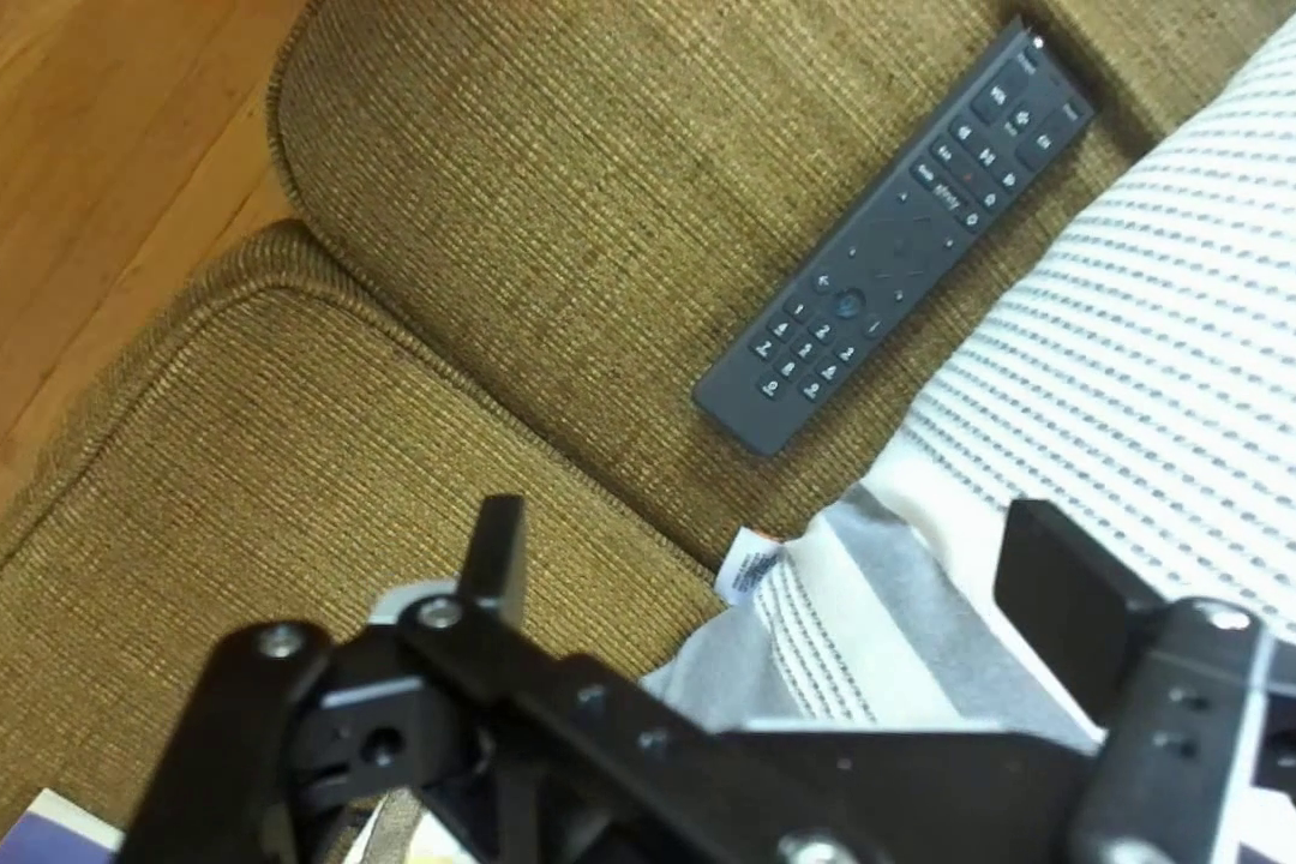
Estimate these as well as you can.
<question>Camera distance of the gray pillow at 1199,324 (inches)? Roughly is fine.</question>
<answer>I'd estimate 10 inches.</answer>
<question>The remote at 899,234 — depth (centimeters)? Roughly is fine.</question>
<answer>It's roughly 32 centimeters from the lens.</answer>
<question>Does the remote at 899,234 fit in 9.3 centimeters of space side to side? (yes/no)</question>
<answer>Yes.</answer>
